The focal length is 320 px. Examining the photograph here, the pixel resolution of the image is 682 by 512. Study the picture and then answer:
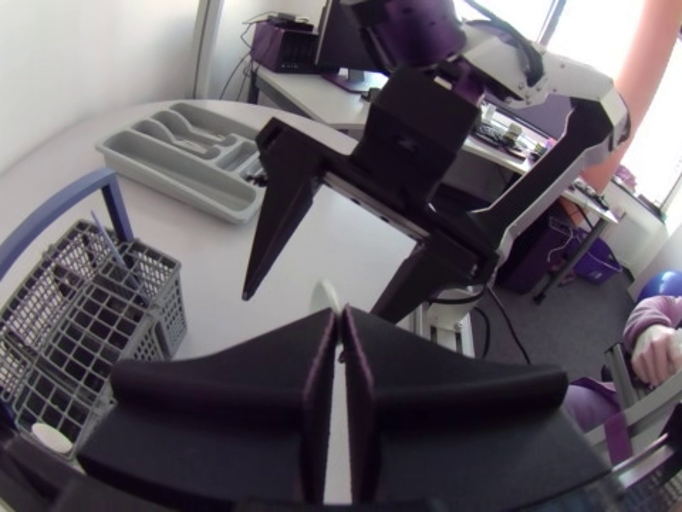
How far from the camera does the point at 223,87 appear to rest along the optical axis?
1298mm

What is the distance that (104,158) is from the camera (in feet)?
1.572

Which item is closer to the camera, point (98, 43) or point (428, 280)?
point (428, 280)

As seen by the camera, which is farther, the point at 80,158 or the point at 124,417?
the point at 80,158

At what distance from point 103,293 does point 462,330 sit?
445mm

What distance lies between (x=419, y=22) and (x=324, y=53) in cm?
110.7

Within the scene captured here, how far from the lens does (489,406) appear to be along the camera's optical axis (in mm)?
40

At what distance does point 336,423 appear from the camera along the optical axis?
33.4 centimetres

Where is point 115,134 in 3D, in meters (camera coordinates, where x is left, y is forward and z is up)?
(0.451, 0.495, 0.233)

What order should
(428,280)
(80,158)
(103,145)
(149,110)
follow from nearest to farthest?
1. (428,280)
2. (103,145)
3. (80,158)
4. (149,110)

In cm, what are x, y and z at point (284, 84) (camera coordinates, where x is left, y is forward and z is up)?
(21.7, 110.0, 65.5)

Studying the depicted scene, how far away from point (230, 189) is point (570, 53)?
2.685 m

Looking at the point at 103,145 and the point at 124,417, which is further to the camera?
the point at 103,145

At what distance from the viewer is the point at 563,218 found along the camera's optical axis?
1.435 meters

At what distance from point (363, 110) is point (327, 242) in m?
0.777

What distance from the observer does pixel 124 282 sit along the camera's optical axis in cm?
24.5

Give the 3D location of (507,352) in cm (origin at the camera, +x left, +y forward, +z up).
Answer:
(-83.6, 142.2, -49.6)

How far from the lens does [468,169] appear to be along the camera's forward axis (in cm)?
227.3

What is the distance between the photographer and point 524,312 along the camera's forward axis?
5.419 ft

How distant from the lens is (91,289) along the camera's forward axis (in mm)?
229

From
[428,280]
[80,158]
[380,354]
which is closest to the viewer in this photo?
[380,354]

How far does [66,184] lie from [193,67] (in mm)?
547

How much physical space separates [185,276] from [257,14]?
1.569 meters
